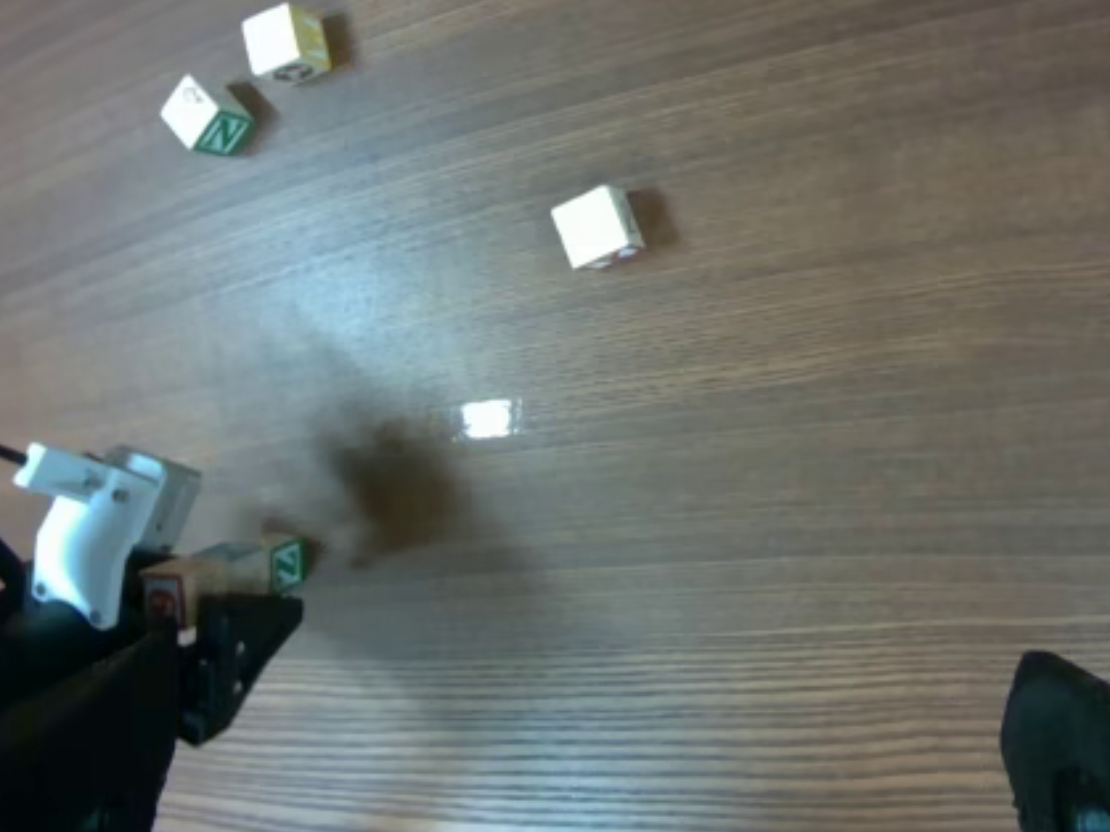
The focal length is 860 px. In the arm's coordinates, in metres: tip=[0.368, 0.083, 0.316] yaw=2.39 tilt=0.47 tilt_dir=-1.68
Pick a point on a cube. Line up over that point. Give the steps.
Cube: at (594, 218)
Going straight down, the gripper lands at: (796, 414)
Offset right in the image ≈ -0.092 m
Offset up in the image ≈ 0.092 m
Image right, in the arm's axes = (cos(yaw), sin(yaw)) = (cos(2.39), sin(2.39)) = (-0.731, 0.683)
Image up, in the arm's axes = (-sin(yaw), cos(yaw)) = (-0.683, -0.731)
Move = offset right × image right + offset up × image up = -0.092 × (-0.731, 0.683) + 0.092 × (-0.683, -0.731) = (0.004, -0.130) m
New position = tip + move = (0.368, 0.083) + (0.004, -0.130) = (0.372, -0.047) m
Length of the move = √(0.004² + (-0.130)²) = 0.130 m
Lined up before the move (within 0.02 m)? 0.130 ≥ 0.02, so no
